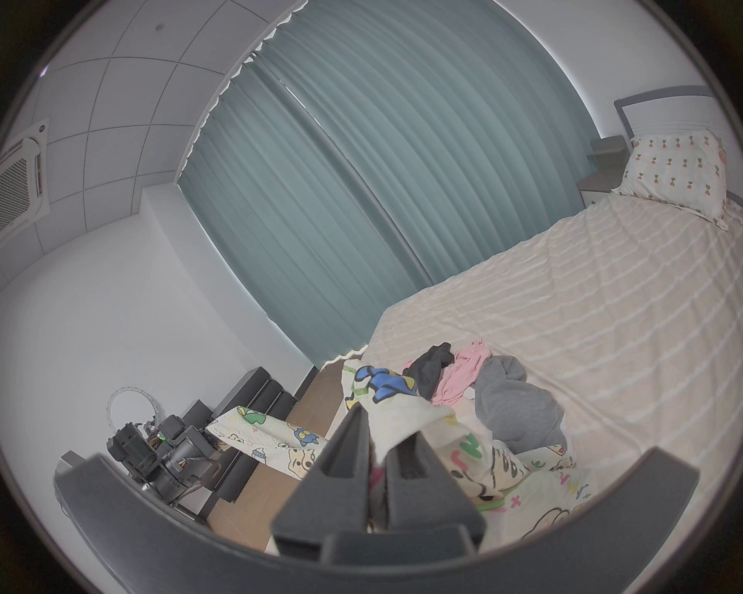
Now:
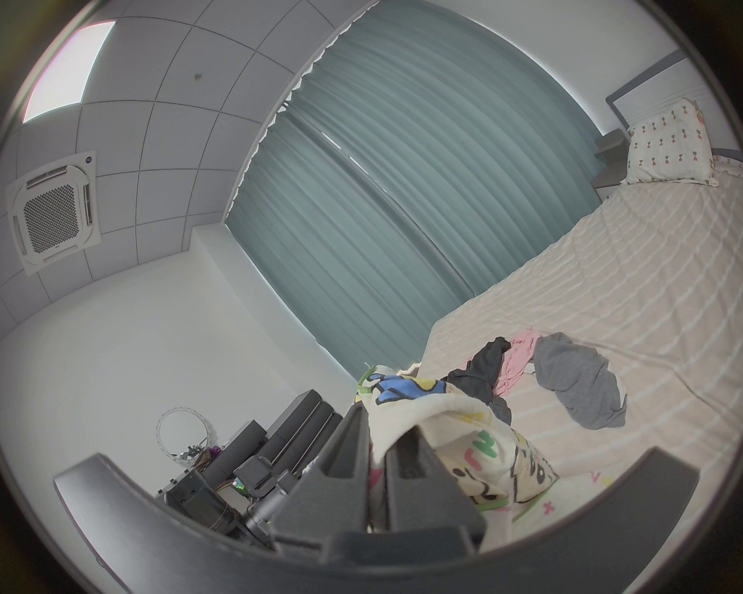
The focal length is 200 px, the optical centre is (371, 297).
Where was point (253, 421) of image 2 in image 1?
[198, 401]
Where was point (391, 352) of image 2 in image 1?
[342, 332]
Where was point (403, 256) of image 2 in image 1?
[360, 234]
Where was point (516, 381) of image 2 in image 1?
[453, 404]
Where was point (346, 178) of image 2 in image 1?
[306, 140]
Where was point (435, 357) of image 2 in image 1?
[377, 351]
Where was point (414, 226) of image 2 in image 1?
[374, 201]
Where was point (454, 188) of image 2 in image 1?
[425, 164]
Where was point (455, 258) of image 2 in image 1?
[416, 241]
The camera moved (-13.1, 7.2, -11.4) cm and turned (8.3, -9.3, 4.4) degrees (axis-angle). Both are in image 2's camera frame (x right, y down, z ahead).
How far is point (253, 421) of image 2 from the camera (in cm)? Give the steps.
In image 1: (198, 401)
Lens distortion: too large to triangulate
Depth ≈ 136.4 cm
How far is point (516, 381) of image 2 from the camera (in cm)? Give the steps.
In image 1: (453, 404)
Lens distortion: too large to triangulate
Depth ≈ 50.1 cm
